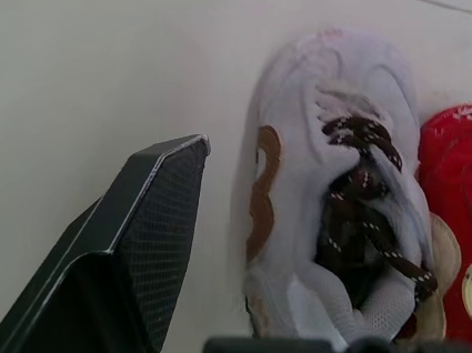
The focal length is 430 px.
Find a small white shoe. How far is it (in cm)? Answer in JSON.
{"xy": [341, 264], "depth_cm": 13.2}
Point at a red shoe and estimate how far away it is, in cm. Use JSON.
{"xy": [462, 179], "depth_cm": 17.0}
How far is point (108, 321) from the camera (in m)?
0.063
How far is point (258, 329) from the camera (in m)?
0.136
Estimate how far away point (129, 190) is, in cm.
7.0
